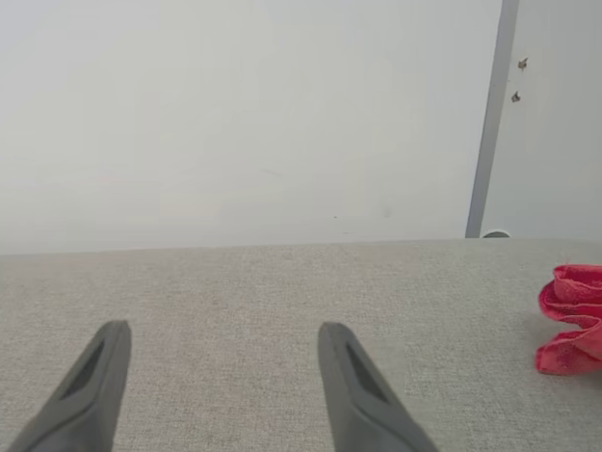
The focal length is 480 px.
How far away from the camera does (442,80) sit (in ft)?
1.919

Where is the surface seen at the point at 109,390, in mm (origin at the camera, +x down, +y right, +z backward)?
(31, -35, -82)

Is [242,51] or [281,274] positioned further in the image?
[242,51]

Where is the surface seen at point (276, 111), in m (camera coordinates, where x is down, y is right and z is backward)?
(-0.138, -0.031, -0.591)

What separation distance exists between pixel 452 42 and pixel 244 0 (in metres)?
0.236

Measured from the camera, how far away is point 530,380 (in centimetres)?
29.1

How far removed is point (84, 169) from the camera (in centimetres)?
60.8

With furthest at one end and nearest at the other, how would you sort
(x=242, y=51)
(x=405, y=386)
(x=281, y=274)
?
(x=242, y=51), (x=281, y=274), (x=405, y=386)

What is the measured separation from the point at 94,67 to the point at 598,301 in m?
0.548

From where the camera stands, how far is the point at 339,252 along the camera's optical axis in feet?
1.432

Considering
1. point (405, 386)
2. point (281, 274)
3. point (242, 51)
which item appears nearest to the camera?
point (405, 386)

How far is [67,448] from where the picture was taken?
69 millimetres

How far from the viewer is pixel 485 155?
25.65 inches

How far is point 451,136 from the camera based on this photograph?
0.613 metres

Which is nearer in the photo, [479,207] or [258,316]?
[258,316]

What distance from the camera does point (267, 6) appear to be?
1.781 feet

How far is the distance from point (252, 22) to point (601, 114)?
0.448m

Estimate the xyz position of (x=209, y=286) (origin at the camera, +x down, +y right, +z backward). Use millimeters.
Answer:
(50, -74, -375)

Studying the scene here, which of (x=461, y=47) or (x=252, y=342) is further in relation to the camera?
(x=461, y=47)

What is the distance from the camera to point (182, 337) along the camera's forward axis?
31.3 cm

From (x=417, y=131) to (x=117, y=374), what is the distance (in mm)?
566

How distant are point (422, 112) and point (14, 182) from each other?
54.3 centimetres

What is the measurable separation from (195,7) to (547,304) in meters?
0.459
